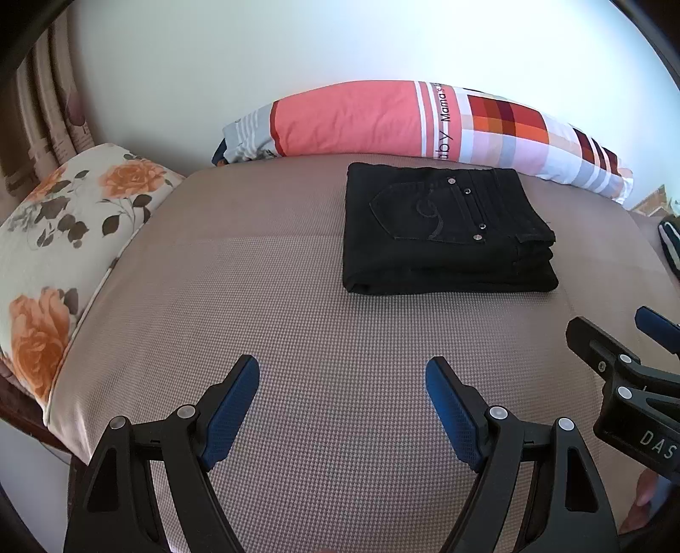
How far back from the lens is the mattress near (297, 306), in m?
0.258 metres.

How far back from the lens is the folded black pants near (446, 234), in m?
0.264 metres.

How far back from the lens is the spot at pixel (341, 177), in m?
0.415 metres.

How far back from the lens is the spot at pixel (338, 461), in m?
0.166 metres.

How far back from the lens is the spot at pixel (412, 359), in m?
0.213 metres.

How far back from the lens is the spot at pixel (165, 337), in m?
0.246 metres.

